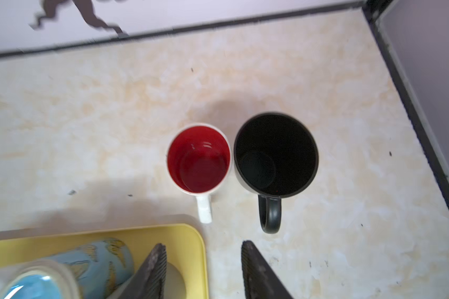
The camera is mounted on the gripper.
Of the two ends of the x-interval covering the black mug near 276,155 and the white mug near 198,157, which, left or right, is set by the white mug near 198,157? left
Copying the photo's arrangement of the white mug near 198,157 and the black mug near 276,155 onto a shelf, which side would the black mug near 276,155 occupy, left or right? right
